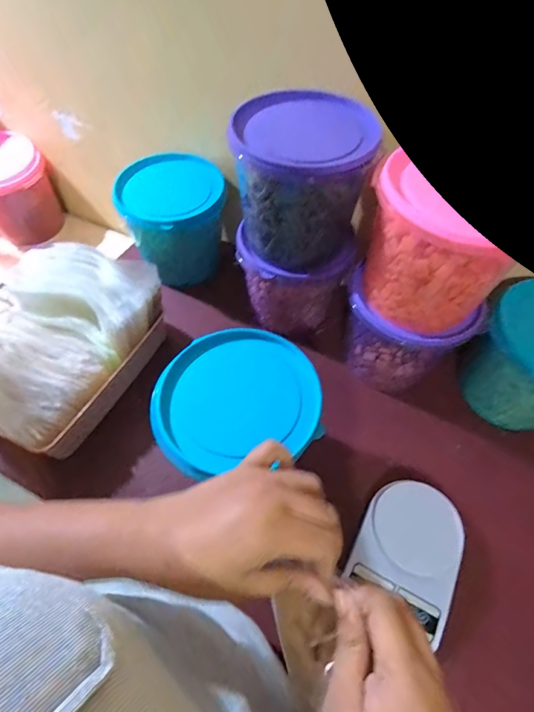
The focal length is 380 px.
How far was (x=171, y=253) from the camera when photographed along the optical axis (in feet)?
2.47

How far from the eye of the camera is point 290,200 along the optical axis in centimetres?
51.1

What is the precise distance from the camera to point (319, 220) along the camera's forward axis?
552 mm

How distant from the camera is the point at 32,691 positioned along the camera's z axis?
138 millimetres

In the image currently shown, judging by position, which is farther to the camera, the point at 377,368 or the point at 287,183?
the point at 377,368

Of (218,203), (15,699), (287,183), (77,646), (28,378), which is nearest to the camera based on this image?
(15,699)

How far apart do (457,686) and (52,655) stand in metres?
0.58

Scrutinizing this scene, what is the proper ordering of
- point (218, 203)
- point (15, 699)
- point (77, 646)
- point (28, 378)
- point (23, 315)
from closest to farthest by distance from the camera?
1. point (15, 699)
2. point (77, 646)
3. point (28, 378)
4. point (23, 315)
5. point (218, 203)

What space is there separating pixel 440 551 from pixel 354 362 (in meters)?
0.32

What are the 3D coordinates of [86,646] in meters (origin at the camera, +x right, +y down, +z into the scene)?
(-0.075, 0.120, 0.158)

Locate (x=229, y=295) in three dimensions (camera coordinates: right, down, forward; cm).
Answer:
(-9.5, -15.6, 97.6)

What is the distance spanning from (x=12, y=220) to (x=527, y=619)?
1367 millimetres

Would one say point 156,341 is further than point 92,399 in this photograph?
Yes

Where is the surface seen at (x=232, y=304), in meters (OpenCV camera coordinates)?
(-0.090, -0.134, 1.000)

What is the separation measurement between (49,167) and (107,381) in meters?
0.67

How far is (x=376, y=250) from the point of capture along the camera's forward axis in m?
0.53

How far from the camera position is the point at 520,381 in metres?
0.58

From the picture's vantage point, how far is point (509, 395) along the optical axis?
61.3 centimetres

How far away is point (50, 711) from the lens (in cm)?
13.5

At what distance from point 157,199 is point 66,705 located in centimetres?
72.3

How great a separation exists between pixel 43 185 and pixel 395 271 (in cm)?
92.2

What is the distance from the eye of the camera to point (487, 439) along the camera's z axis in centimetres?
66.0

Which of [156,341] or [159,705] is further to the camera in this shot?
[156,341]
